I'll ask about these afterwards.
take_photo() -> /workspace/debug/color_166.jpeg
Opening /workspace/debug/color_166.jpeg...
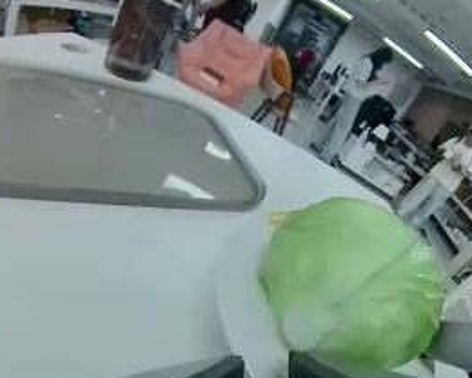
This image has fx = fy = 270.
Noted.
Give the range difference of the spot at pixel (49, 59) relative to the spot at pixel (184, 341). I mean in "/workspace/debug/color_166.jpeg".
approx. 232 mm

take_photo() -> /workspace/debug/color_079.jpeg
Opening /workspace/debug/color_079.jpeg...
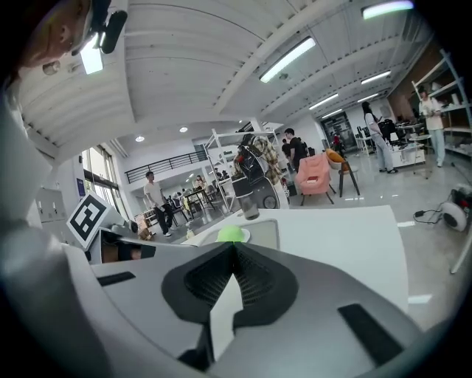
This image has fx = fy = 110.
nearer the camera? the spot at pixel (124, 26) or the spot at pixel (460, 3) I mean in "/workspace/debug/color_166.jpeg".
the spot at pixel (124, 26)

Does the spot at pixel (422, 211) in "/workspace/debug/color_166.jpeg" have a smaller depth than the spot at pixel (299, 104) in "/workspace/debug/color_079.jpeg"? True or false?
true

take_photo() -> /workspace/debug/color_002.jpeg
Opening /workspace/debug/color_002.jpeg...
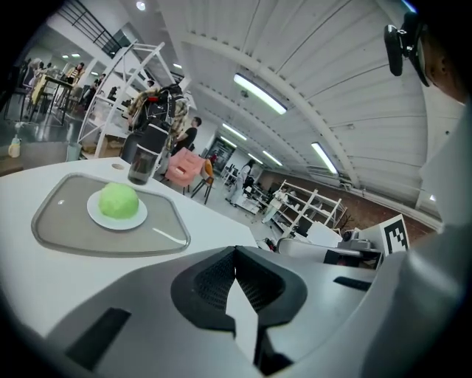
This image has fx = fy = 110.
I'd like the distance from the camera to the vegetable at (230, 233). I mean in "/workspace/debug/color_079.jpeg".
approx. 389 mm

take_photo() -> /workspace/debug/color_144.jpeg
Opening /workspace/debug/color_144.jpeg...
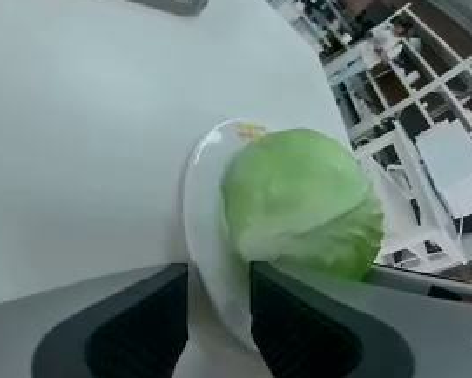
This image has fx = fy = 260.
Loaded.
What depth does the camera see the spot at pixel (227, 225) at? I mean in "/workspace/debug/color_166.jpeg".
approx. 256 mm

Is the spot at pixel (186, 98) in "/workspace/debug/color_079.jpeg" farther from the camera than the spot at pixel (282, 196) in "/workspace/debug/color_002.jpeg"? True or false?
false

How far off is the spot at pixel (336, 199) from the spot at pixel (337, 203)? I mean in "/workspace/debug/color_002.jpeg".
approx. 791 mm

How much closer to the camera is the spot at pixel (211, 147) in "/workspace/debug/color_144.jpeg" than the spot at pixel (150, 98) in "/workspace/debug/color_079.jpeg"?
1303 mm

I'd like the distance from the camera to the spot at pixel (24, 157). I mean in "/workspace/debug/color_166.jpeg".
approx. 203 mm

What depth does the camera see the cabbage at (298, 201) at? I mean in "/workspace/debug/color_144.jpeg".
approx. 120 mm

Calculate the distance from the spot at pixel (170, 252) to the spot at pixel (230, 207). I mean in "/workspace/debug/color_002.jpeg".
approx. 3069 mm

